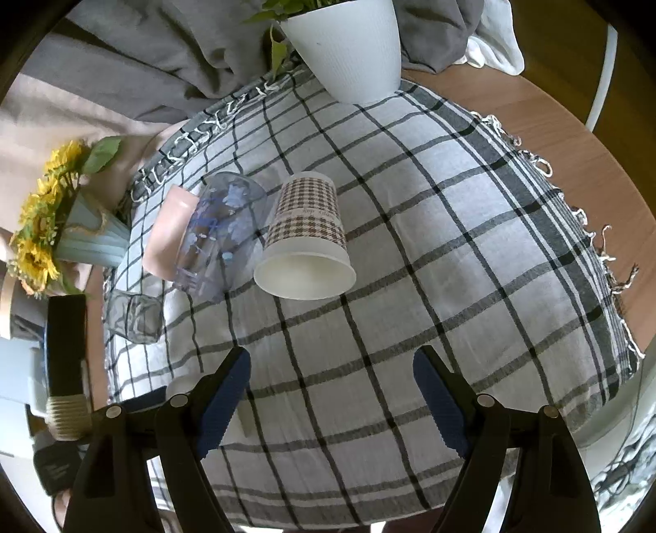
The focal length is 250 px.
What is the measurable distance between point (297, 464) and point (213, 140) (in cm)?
49.5

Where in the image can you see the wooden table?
(574, 135)

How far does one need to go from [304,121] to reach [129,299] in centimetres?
33.1

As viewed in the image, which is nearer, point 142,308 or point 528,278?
point 528,278

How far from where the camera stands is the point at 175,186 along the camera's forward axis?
23.8 cm

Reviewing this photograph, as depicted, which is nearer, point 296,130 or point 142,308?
point 142,308

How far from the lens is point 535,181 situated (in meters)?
0.170

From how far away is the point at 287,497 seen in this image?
0.546 feet

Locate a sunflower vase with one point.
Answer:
(82, 238)

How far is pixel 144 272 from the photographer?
334 mm

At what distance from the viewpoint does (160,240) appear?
242 mm

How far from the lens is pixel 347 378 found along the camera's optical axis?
18.7cm

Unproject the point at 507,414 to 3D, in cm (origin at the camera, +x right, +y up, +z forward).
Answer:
(5.9, -4.4, 6.0)

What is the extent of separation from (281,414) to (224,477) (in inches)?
4.56

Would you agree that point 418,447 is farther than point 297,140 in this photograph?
No

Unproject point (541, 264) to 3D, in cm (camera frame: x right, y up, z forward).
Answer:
(17.3, 1.4, 15.5)

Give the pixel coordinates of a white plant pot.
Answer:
(349,45)

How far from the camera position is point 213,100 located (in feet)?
1.129

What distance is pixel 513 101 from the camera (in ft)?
0.687

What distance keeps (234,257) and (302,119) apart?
227 millimetres
